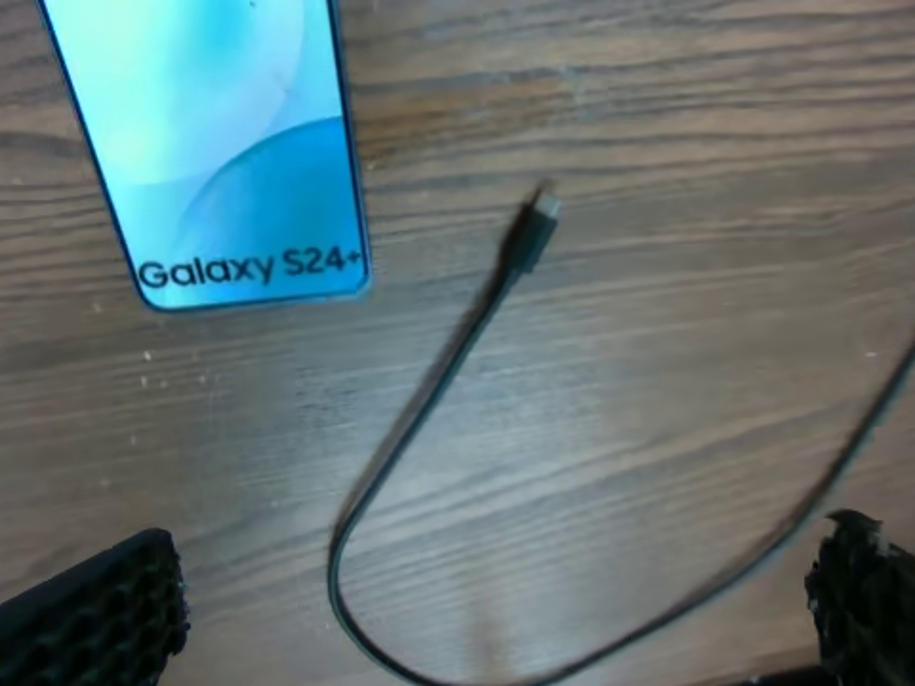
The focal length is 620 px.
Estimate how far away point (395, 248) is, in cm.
21.2
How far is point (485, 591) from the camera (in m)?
0.304
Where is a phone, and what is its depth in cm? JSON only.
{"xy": [204, 77], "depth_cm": 17.0}
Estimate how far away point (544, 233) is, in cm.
21.0
